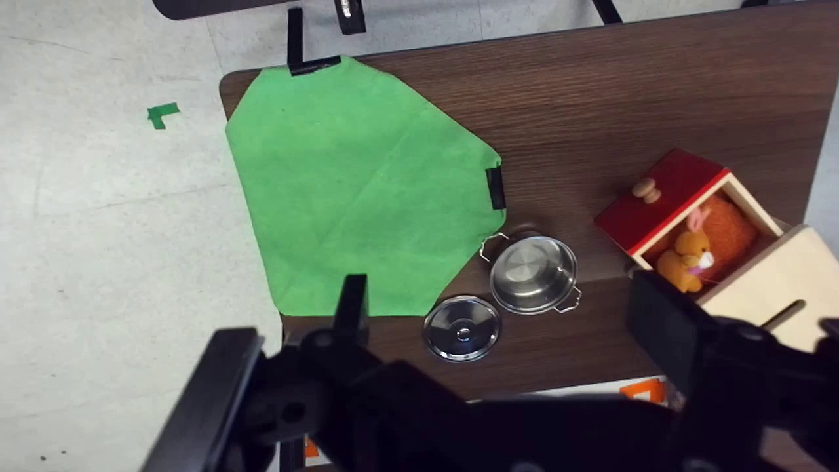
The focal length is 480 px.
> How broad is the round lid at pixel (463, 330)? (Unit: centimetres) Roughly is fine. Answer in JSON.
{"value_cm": 9}
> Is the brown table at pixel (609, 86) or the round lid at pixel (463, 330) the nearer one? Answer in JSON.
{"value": "brown table"}
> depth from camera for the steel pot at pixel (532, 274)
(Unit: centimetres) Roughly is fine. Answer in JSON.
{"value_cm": 55}
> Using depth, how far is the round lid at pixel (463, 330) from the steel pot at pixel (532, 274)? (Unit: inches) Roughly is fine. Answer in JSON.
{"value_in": 4}
